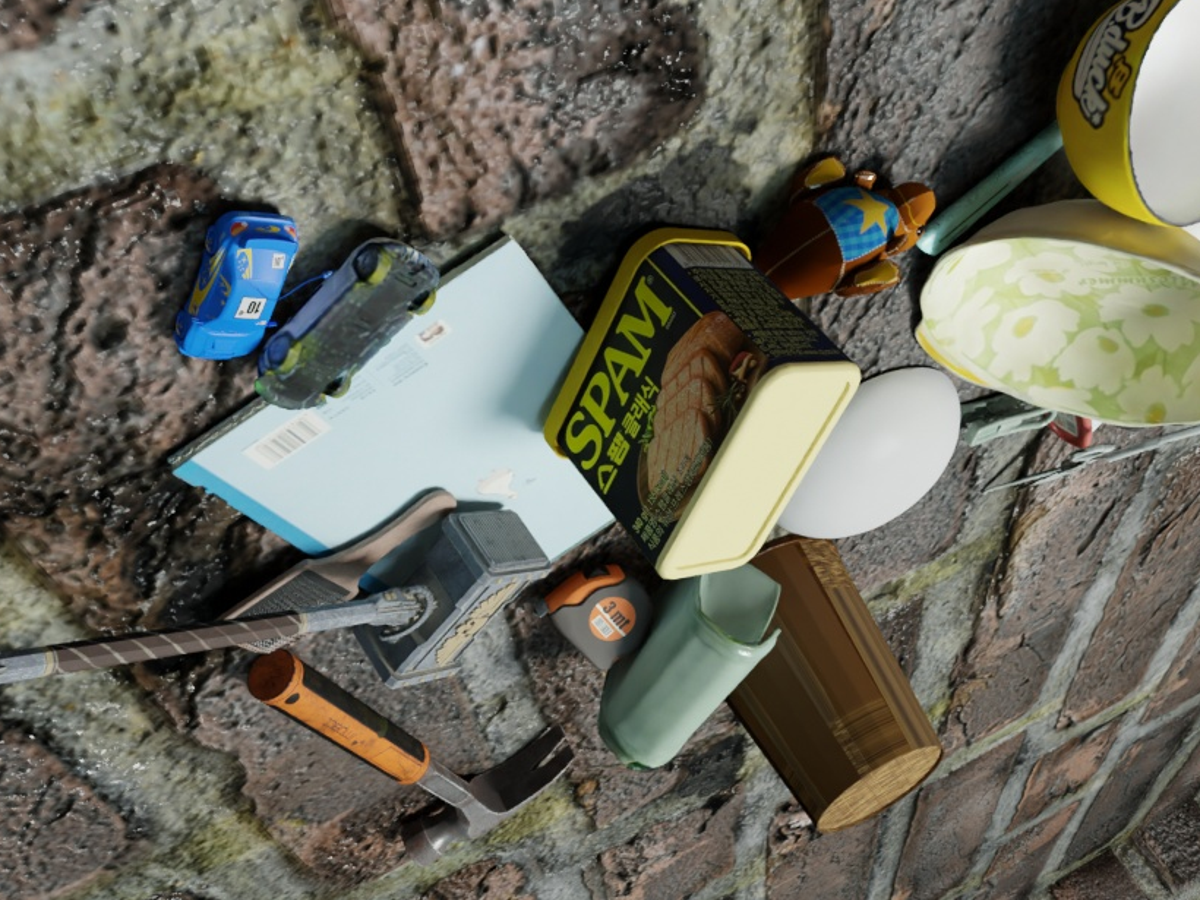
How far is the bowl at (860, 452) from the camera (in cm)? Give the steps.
Opposite edges: (935, 368), (829, 539)
Real size ≈ 13.1 cm
Apparent size = sqrt((935 - 829)^2 + (539 - 368)^2) = 201 px
Focal length ≈ 1340 px
Distance = focal length * real size / apparent size = 1340 * 13.1 / 201 = 87.3 cm
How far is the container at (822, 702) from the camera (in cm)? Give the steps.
Opposite edges: (754, 556), (888, 805)
Real size ≈ 19.6 cm
Apparent size = sqrt((888 - 754)^2 + (805 - 556)^2) = 283 px
Distance = focal length * real size / apparent size = 1340 * 19.6 / 283 = 92.8 cm
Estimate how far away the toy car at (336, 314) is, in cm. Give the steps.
Opposite edges: (417, 249), (269, 402)
Real size ≈ 8.8 cm
Apparent size = sqrt((417 - 269)^2 + (402 - 249)^2) = 213 px
Distance = focal length * real size / apparent size = 1340 * 8.8 / 213 = 55.4 cm
